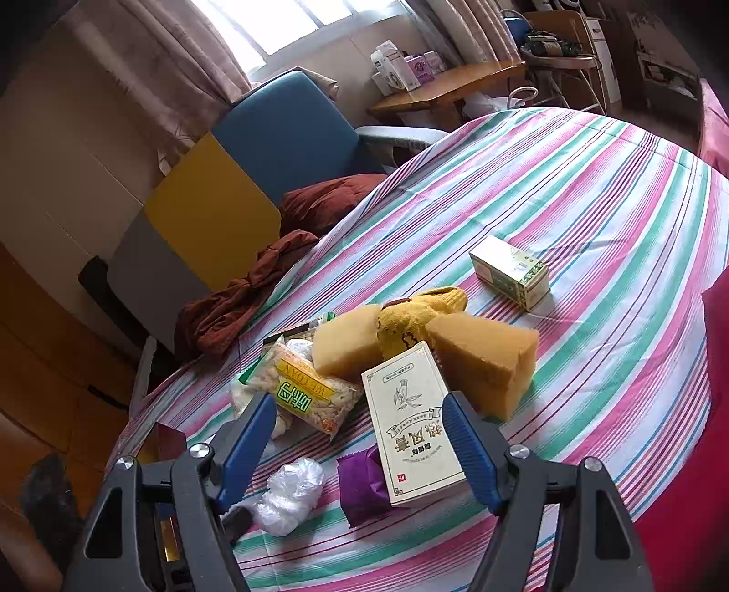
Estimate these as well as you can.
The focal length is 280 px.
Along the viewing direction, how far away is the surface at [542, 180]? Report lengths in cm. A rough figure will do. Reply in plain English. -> 27 cm.
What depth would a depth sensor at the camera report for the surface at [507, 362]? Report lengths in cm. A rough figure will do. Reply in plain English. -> About 13 cm.
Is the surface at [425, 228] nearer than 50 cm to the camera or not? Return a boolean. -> True
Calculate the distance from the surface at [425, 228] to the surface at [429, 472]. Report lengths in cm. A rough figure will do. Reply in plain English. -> 29 cm or so.
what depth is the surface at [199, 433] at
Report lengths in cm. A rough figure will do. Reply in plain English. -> The depth is 35 cm.
